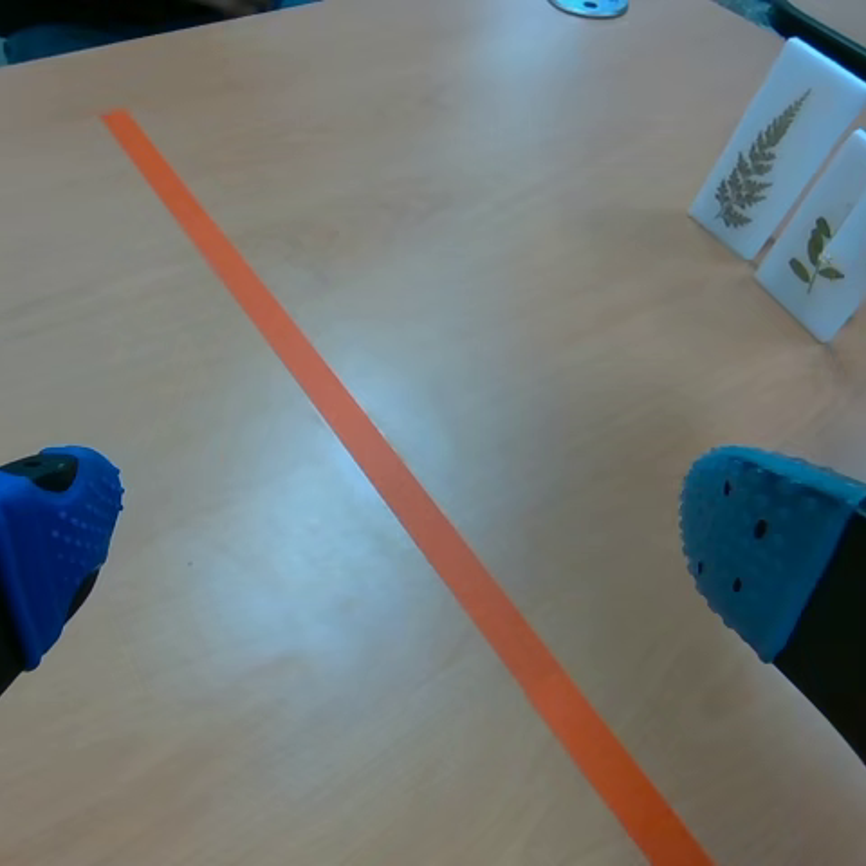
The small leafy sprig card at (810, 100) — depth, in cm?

37.4 cm

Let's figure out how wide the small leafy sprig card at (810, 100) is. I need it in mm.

52 mm

